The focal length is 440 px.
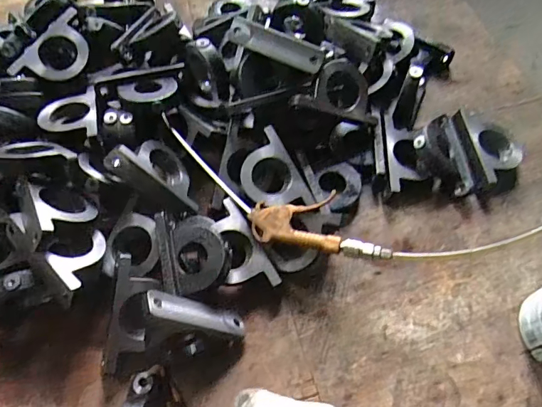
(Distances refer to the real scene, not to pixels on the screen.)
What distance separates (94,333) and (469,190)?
603 millimetres

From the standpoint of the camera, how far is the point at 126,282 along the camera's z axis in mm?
589

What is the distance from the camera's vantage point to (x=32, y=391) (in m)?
0.580

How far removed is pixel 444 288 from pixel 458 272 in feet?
0.116

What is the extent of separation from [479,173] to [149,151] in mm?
522

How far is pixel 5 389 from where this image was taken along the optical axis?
58.3 cm

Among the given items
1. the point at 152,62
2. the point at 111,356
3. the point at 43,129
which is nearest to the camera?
the point at 111,356

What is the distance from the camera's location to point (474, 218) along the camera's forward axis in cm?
70.7

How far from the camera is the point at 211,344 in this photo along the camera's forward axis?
1.972ft

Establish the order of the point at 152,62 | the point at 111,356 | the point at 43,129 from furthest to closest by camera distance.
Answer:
1. the point at 152,62
2. the point at 43,129
3. the point at 111,356

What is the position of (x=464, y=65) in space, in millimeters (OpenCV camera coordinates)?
(380, -271, 866)

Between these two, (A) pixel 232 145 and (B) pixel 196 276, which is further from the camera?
(A) pixel 232 145

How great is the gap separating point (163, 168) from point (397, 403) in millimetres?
477

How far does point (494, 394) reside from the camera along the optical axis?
0.577m

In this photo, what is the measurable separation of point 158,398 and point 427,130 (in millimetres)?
562

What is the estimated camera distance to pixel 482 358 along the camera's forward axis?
597mm

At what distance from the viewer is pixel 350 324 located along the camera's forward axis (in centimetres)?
62.0

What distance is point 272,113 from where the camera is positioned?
0.741 m

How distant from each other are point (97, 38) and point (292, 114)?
1.145 ft

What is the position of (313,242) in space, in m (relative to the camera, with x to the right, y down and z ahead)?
(0.058, 0.053, 0.604)

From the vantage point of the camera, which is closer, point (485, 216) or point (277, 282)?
point (277, 282)

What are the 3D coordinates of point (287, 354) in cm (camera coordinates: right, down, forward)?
(2.2, 20.6, 60.1)

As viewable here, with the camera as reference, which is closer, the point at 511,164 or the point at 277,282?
the point at 277,282
